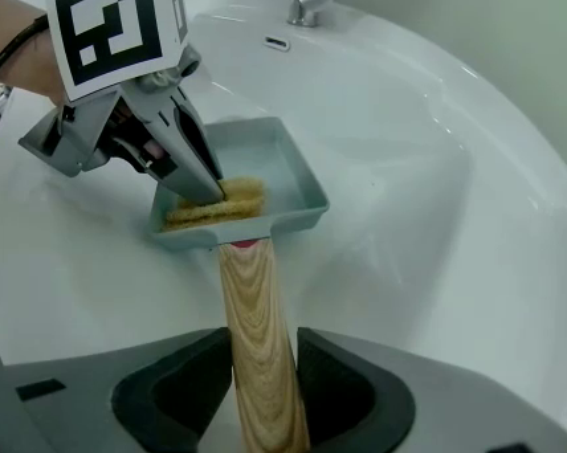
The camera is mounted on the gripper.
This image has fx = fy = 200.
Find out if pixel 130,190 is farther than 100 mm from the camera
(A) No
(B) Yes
B
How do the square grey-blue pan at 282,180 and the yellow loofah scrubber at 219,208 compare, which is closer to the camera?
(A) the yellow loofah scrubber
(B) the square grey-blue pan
A
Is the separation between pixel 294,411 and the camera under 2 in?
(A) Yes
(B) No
B
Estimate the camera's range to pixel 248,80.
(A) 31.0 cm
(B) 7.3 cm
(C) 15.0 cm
A
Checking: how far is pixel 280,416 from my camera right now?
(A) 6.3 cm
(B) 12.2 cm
A
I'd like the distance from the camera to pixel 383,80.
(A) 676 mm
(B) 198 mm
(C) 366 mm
B
